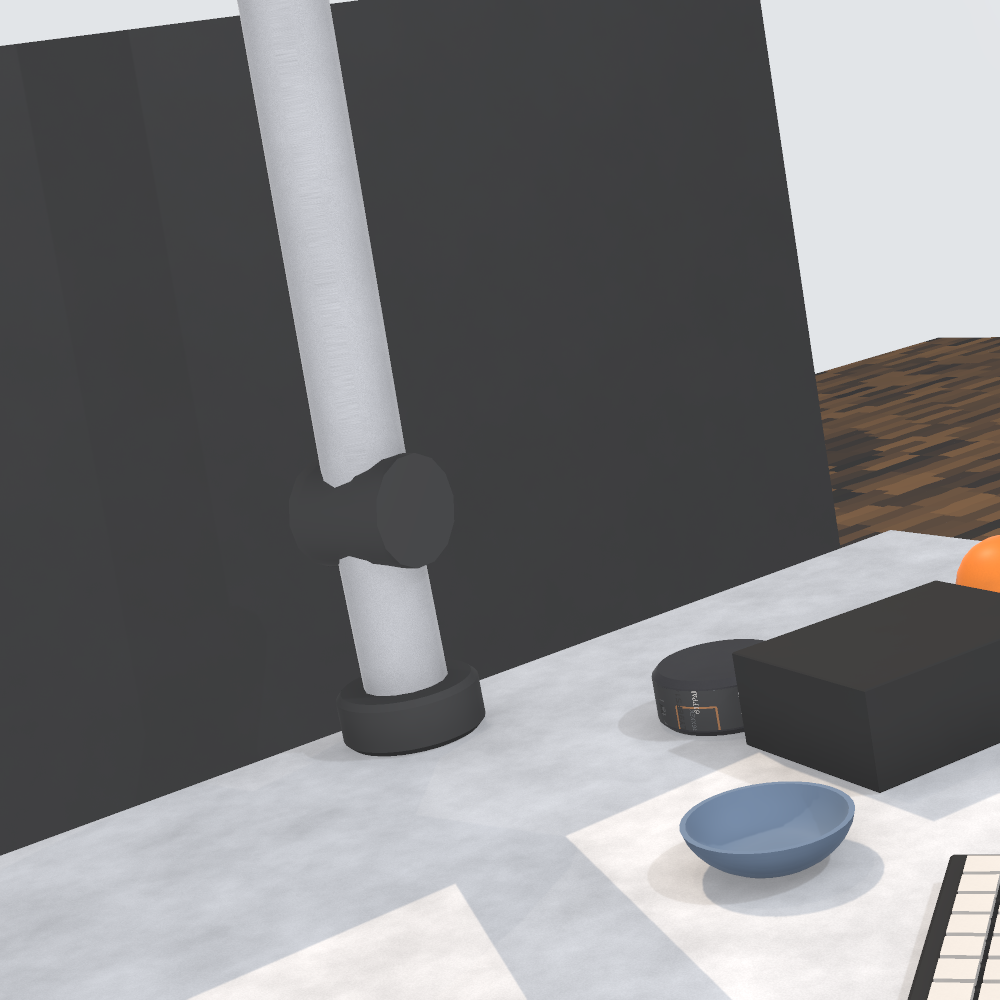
- Range to the box @ (879, 686)? Measure in centimetres.
- 89.9 centimetres.
- Range to the bowl @ (768, 827)? Measure in centimetres.
- 87.6 centimetres.
- Range to the spot at (703, 593)? Measure in centimetres.
- 143.0 centimetres.
- Range to the spot at (701, 760)? Measure in centimetres.
- 99.9 centimetres.
- Range to the spot at (785, 620)? Measure in centimetres.
- 123.6 centimetres.
- Range to the spot at (808, 731)? Measure in centimetres.
- 94.9 centimetres.
- distance the spot at (649, 716) and the box @ (879, 686)
Measure in centimetres.
- 22.0 centimetres.
- Nearer to camera: the spot at (153, 67), or the spot at (910, 626)?
- The spot at (910, 626).
